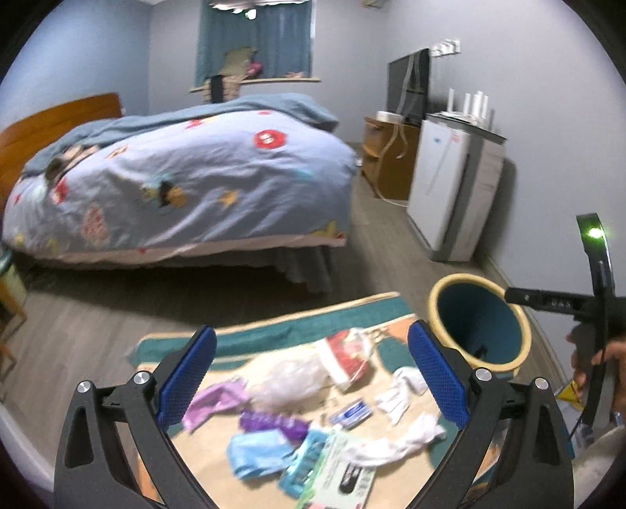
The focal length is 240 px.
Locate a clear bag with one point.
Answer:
(290,377)

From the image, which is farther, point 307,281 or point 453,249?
point 453,249

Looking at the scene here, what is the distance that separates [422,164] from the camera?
3.247 ft

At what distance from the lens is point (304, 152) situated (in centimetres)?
49.0

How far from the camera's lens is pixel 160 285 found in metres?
0.782

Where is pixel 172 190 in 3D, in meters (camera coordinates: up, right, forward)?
(0.175, -0.359, 0.522)

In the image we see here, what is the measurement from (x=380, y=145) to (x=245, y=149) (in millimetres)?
1072

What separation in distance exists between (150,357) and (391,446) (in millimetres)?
402

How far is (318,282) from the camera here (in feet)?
2.346

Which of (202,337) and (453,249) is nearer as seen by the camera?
(202,337)

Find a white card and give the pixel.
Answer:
[344, 469]

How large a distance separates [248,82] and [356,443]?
3.282 m

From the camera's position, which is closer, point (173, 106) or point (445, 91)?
point (445, 91)

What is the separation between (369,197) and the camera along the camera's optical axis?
1498 mm

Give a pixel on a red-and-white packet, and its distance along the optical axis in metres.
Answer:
(346, 354), 0.345 metres

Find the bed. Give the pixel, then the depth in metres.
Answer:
(175, 188), 0.521 metres

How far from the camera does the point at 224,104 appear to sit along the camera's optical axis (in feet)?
2.242

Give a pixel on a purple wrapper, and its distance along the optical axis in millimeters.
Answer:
(273,423), 250 millimeters

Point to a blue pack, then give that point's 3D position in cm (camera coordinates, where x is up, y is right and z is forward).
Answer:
(258, 454), at (-23.3, -6.6, 21.2)

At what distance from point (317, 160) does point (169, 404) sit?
0.503 metres

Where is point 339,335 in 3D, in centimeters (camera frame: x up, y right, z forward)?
(-12.4, 4.1, 37.5)

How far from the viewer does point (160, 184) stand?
515mm

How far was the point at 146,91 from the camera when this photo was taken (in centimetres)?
203.8
